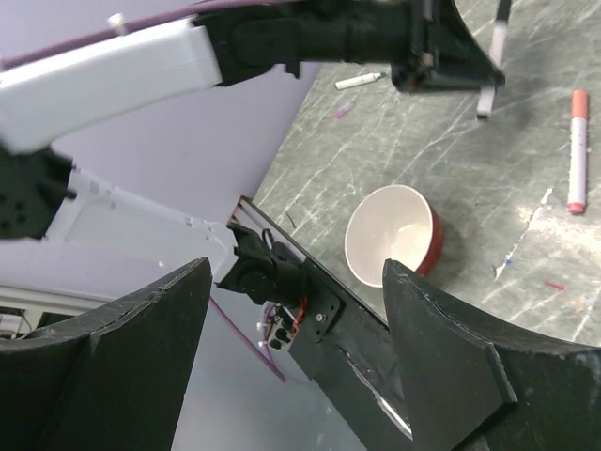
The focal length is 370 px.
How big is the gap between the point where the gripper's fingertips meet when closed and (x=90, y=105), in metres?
0.24

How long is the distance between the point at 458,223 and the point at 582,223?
11.6 centimetres

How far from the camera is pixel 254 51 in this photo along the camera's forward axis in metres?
0.31

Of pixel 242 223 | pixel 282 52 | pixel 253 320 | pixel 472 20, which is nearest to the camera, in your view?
pixel 282 52

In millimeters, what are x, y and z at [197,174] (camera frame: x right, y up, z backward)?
(-216, 97, -726)

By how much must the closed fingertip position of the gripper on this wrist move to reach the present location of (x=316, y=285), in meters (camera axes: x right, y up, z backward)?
(0.019, -0.071, -0.390)

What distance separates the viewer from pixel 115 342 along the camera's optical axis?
78 millimetres

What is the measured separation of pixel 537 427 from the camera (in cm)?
5.3

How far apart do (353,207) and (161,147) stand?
0.38 meters

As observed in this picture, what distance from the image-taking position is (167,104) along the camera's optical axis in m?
0.65

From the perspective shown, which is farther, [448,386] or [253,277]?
[253,277]

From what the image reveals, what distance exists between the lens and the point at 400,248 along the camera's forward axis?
1.464ft

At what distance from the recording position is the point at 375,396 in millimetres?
418

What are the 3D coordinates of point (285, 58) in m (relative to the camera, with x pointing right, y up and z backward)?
(-0.019, 0.146, -0.327)

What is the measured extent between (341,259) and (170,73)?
33.2 cm

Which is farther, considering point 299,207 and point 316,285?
point 299,207

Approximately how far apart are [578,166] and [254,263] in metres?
0.36

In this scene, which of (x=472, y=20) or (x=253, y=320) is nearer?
(x=472, y=20)

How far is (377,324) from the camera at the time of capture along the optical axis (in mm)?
450

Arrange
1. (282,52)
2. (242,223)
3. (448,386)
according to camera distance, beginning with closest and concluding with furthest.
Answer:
(448,386), (282,52), (242,223)

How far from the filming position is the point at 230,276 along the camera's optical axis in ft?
1.51

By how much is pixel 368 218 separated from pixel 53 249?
55.9cm

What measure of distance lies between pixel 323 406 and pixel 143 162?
0.51 metres

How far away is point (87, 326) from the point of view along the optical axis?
0.08 meters

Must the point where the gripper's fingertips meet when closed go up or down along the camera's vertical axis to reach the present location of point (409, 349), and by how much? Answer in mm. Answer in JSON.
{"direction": "down", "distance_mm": 18}

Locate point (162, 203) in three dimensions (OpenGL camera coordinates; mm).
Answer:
(-280, 39, -714)

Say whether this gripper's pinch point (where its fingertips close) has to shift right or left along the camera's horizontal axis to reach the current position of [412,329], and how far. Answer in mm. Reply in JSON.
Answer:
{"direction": "right", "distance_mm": 36}
